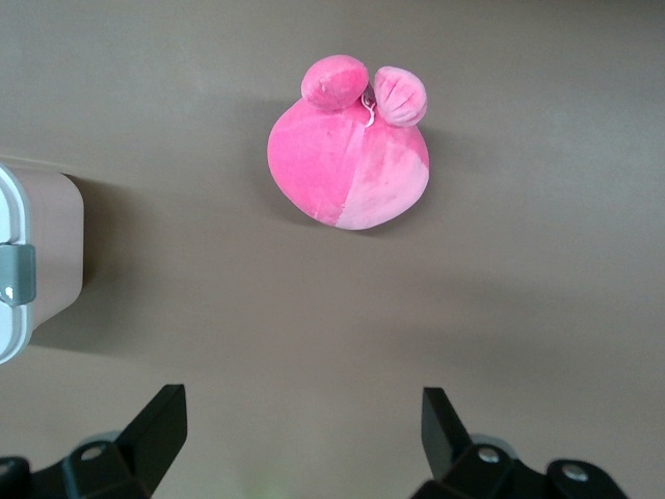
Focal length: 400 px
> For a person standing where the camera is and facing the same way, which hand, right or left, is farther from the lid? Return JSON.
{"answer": "right"}
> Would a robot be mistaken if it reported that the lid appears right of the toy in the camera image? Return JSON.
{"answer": "yes"}
